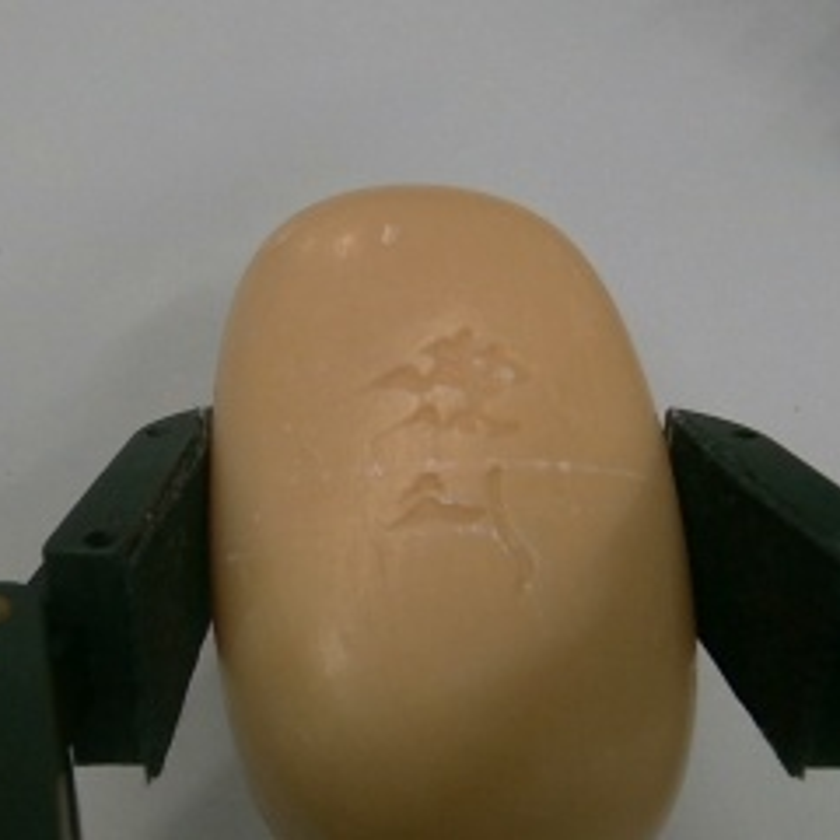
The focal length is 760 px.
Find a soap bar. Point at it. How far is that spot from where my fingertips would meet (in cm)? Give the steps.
Where the fingertips would meet: at (425, 470), depth ≈ 11.4 cm
Soap bar: at (449, 579), depth ≈ 7.6 cm
Forward = object depth - fingertip depth = 7.6 - 11.4 = -3.8 cm
Right of the fingertips ≈ -0.1 cm
Down from the fingertips ≈ 0.8 cm
Distance = √(forward² + right² + down²) = √((-3.8)² + (-0.1)² + 0.8²) = 3.9 cm
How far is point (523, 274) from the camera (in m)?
0.094
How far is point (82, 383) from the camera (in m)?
0.147
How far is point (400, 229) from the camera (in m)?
0.095
